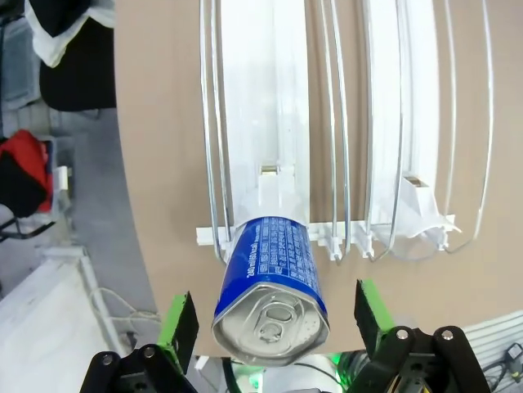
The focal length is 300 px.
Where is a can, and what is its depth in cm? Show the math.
Pixel: (271, 321)
Opposite edges: (218, 304), (318, 280)
Size in pixels = √((318 − 218)² + (304 − 280)²) = 103 px
True size ≈ 4.4 cm
Distance from the camera = focal length × true size ÷ size in pixels = 300 × 4.4 ÷ 103 = 12.8 cm
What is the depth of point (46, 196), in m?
1.011
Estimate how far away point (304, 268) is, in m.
0.126
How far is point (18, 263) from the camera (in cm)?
137.7
